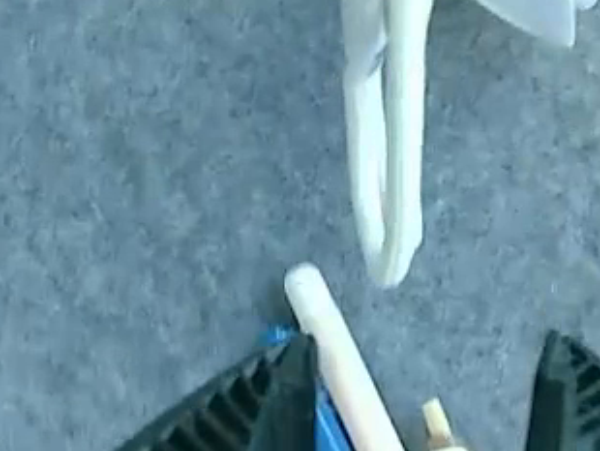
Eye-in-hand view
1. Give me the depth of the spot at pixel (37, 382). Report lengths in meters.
0.249 m
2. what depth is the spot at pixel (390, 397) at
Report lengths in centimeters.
25.2 cm
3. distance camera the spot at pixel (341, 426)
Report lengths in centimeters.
24.5 cm
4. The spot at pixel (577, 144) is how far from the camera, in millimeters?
274 mm
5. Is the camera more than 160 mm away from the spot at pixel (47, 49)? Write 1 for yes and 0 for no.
1
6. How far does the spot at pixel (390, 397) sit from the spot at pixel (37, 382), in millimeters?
97 mm
